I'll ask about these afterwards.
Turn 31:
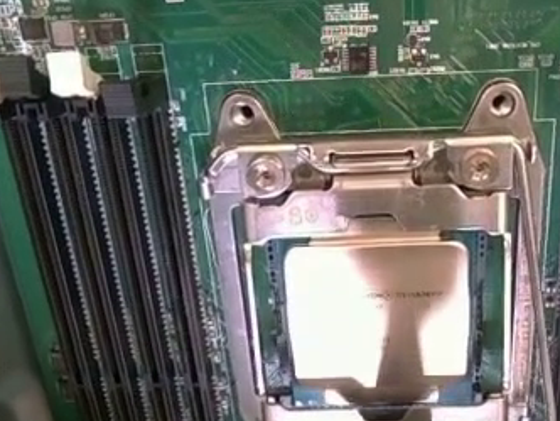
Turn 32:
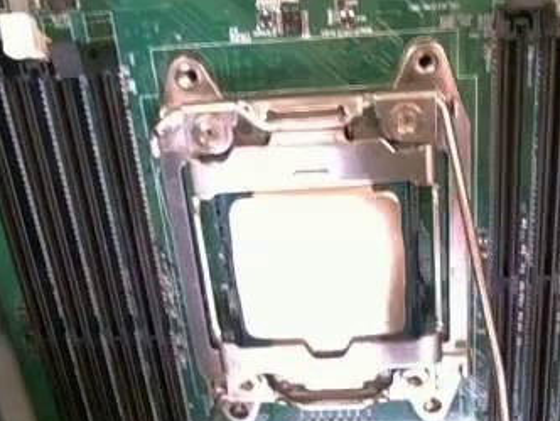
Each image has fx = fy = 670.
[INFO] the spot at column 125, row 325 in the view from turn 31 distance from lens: 17.4 centimetres.
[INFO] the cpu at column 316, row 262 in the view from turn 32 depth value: 16.8 centimetres.
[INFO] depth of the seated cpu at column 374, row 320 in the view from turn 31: 15.5 centimetres.
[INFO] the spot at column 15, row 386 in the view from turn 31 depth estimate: 17.9 centimetres.
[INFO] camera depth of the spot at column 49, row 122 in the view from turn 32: 17.0 centimetres.
